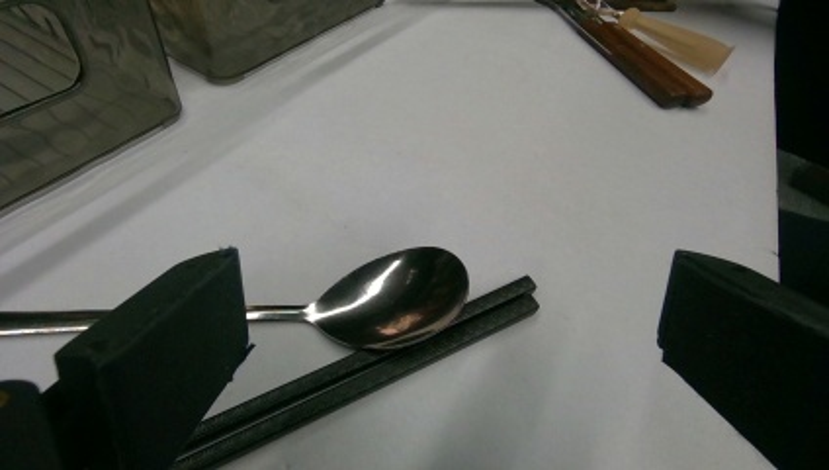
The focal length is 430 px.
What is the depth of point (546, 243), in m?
0.18
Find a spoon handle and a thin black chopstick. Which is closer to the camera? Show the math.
Spoon handle: at (73, 320), depth ≈ 13.0 cm
Thin black chopstick: at (505, 306), depth ≈ 15.3 cm
Depths: 13.0 < 15.3
Closer to the camera: spoon handle
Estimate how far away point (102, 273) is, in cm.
14.2
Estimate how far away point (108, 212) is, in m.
0.16
